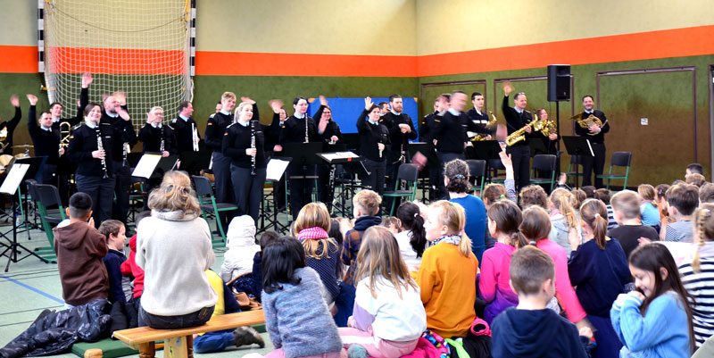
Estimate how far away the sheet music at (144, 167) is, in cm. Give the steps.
Edges: (131, 175), (161, 155)
True size: about 44.0 cm
Apparent size = sqrt((161 - 131)^2 + (175 - 155)^2) = 36 px
Focal length: about 740 px
Distance = focal length * true size / apparent size = 740 * 44.0 / 36 = 904.4 cm
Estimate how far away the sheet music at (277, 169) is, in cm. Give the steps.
Edges: (266, 164), (288, 164)
True size: about 28.1 cm
Apparent size = 288 - 266 = 22 px
Distance = focal length * true size / apparent size = 740 * 28.1 / 22 = 945.2 cm
